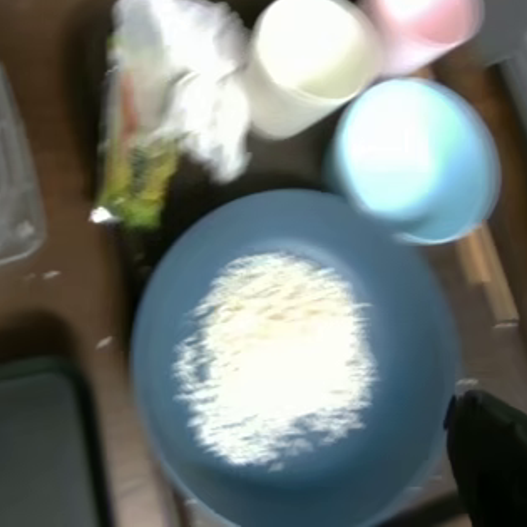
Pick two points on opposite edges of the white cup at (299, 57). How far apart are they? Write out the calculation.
Actual size: about 8.9 cm
Endpoints: (247, 93), (364, 15)
Size in pixels = sqrt((364 - 247)^2 + (93 - 15)^2) = 141 px
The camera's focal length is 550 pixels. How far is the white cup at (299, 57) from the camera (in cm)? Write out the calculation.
Depth = focal length * actual size / size in pixels = 550 * 8.9 / 141 = 34.7 cm
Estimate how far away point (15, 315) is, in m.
0.34
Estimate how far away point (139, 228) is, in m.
0.36
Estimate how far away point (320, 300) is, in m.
0.38
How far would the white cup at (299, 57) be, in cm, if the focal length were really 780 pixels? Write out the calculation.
Depth = focal length * actual size / size in pixels = 780 * 8.9 / 141 = 49.2 cm
